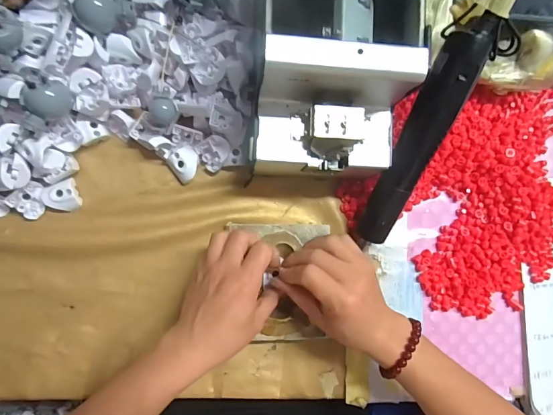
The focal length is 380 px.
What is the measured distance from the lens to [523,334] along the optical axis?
0.437 meters

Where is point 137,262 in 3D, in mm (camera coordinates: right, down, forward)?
(-144, 57, 388)

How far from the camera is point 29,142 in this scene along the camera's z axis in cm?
34.6

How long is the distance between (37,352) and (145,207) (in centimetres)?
18.0

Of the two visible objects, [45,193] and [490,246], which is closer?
[45,193]

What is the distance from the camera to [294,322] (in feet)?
1.243

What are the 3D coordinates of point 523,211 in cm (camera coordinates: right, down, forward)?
(27.9, 0.6, 43.3)

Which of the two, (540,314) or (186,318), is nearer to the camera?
(186,318)

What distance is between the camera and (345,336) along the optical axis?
0.322 m

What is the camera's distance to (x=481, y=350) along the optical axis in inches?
17.02

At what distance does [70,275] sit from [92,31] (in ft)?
0.771

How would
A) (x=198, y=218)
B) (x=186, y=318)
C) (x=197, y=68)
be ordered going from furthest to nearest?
1. (x=198, y=218)
2. (x=197, y=68)
3. (x=186, y=318)

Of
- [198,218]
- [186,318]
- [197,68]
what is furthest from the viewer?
[198,218]

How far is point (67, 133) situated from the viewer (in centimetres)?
37.0

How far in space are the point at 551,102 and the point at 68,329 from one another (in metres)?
0.616

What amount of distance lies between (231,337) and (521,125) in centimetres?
41.7

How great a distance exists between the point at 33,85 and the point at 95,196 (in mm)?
113

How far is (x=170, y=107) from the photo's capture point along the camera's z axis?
1.202ft

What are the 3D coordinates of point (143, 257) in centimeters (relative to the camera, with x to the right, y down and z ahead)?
(-13.9, 5.3, 38.9)

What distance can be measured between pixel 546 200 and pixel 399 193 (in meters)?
0.216

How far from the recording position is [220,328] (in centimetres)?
30.1

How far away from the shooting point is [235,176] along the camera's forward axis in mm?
409
